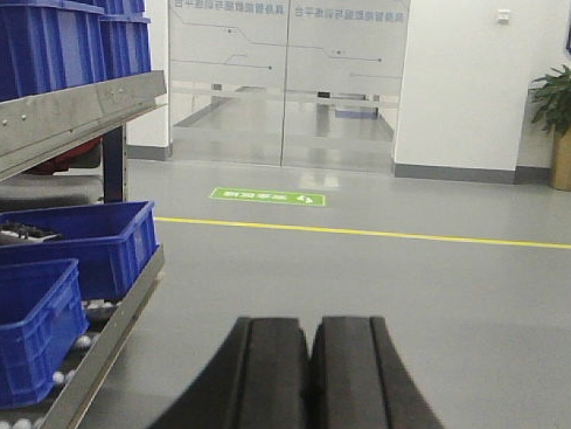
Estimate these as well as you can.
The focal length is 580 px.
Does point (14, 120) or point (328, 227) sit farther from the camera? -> point (328, 227)
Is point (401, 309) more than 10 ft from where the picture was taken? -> nope
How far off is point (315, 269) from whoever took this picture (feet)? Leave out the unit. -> 8.7
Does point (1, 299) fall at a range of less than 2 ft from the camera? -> nope
